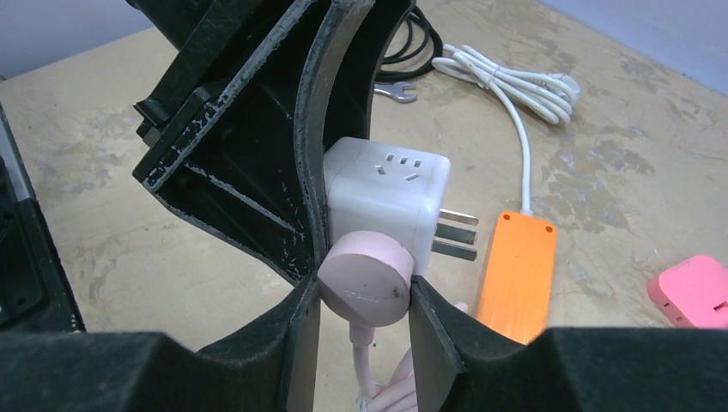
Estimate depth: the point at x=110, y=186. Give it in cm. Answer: 38.0 cm
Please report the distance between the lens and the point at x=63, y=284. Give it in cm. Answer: 31.9 cm
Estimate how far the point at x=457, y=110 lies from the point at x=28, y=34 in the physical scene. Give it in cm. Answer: 56.0 cm
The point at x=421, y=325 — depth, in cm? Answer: 10.2 cm
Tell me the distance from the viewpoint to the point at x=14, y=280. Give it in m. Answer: 0.313 m
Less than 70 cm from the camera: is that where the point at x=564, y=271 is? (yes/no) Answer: Yes
